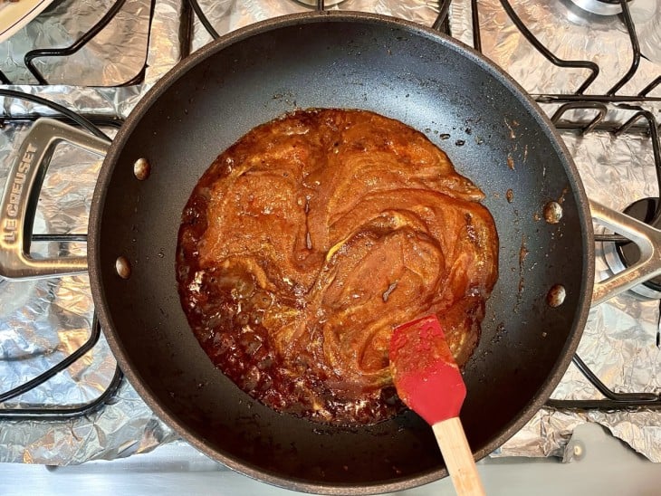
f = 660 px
I'd like to know the width of the wooden spatula handle at (458, 457).
1.5 centimetres
I'd like the distance from the camera to the wooden spatula handle at (458, 457).
[A] 12.7 centimetres
[B] 25.2 centimetres
[C] 35.4 centimetres
[D] 17.9 centimetres
[C] 35.4 centimetres
